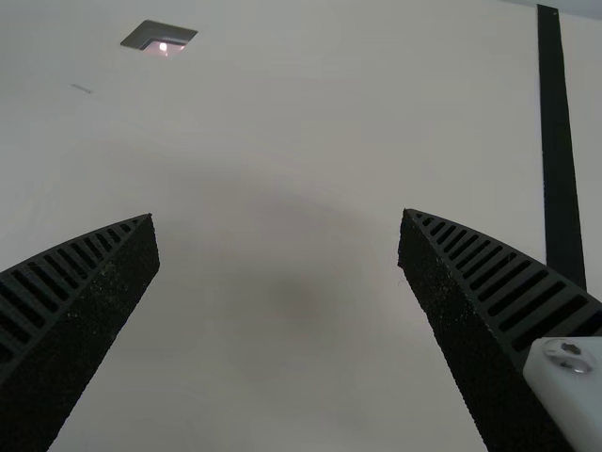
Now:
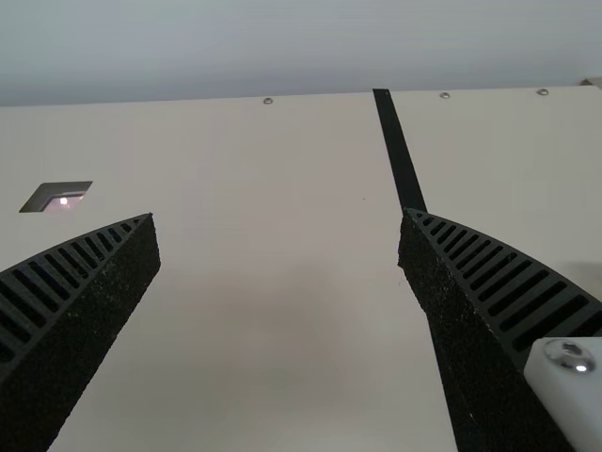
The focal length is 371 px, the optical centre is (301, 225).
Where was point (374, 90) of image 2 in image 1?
[539, 7]
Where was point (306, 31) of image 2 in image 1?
out of view
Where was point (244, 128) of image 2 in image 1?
[372, 15]
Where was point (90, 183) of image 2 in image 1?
[195, 33]
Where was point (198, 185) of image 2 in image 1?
[310, 66]
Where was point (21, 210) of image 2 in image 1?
[122, 43]
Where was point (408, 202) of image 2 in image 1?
[550, 152]
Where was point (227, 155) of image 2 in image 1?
[347, 41]
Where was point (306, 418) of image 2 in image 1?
[383, 347]
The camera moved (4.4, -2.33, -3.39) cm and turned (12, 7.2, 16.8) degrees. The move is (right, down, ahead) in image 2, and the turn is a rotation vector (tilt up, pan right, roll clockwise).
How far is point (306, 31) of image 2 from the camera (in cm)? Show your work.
Match in image 1: out of view, so can't triangulate
Depth ≈ 54.4 cm
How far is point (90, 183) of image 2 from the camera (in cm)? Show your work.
Match in image 1: (195, 33)
Lens distortion: small
Without the rotation = (195, 33) rotated by (-12, -7.2, -16.8) degrees = (113, 158)
Parallax in y = 158 - 183 = -25 px
Pixels from centre = 158 - 225 = -67 px
Depth = (focal length · move down - pixels from centre · move ahead) / parallax = (371 · (-2.33) - (-67) · (-3.39)) / (-25) = (-864.43 - 227.13) / (-25) = -1091.56 / (-25) = 43.7 cm
